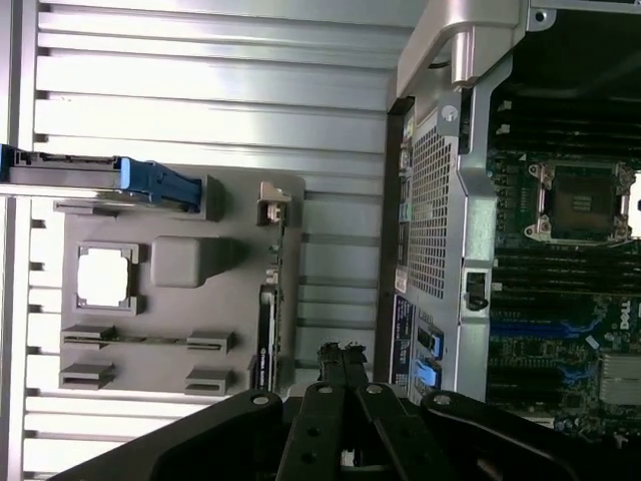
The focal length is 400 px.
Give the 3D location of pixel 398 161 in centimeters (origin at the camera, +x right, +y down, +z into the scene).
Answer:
(6.9, -7.4, 34.8)

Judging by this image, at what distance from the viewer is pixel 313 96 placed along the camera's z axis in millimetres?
366

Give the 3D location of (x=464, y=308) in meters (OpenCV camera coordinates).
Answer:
(0.075, 0.032, 0.204)

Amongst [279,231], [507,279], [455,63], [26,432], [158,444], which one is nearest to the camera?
[158,444]

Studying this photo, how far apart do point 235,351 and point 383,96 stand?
27.3cm

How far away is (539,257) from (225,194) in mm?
290

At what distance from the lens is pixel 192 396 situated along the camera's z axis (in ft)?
1.226

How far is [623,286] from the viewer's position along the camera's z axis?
13.94 inches

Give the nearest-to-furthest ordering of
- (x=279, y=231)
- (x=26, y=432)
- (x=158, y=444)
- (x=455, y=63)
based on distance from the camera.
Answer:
(x=158, y=444)
(x=455, y=63)
(x=279, y=231)
(x=26, y=432)

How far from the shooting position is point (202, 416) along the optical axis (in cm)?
9.3

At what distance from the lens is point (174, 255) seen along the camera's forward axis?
22.3cm

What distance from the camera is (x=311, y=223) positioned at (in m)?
0.369

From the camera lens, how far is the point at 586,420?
0.360 m

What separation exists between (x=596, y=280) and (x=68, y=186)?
0.418 metres

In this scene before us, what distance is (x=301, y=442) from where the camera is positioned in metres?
0.081

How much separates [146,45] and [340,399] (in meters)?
0.382

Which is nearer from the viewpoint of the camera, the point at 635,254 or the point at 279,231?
the point at 279,231

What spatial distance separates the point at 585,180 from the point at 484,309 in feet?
0.760

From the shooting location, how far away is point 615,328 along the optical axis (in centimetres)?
35.8

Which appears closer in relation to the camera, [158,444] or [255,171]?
[158,444]

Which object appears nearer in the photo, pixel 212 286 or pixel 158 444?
pixel 158 444

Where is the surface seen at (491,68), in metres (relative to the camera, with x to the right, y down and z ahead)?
(0.092, -0.095, 0.209)

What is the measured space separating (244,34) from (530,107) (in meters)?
0.267
